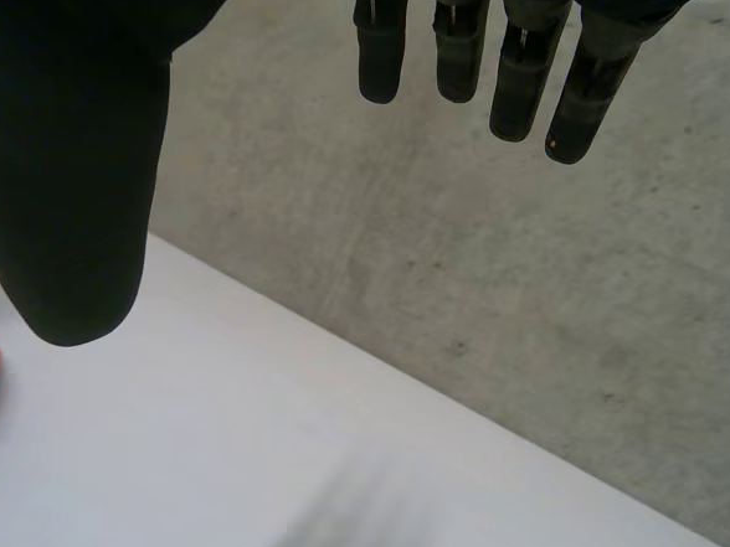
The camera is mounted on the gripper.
[request] Which is closer to the camera if you compare the white tabletop at [219, 474] and the spot at pixel [404, 328]? Return JSON.
[reply] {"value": "white tabletop at [219, 474]"}
[request] Which is closer to the camera if you compare the spot at pixel [256, 476] and the spot at pixel [368, 176]? Return JSON.
[reply] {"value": "spot at pixel [256, 476]"}
[request] How far apart, point to point, are the spot at pixel [473, 135] and the white tabletop at [219, 474]? (Unit: cm) Return JSON.
[reply] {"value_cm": 51.4}
[request] Give an estimate of the distance between the spot at pixel [368, 176] and the spot at pixel [421, 271]. (Unit: cm) Return JSON.
[reply] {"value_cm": 15.9}
[request] From this vantage point, how far off is the spot at pixel [596, 308]? (Unit: cm) Return JSON.
[reply] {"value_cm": 63.5}
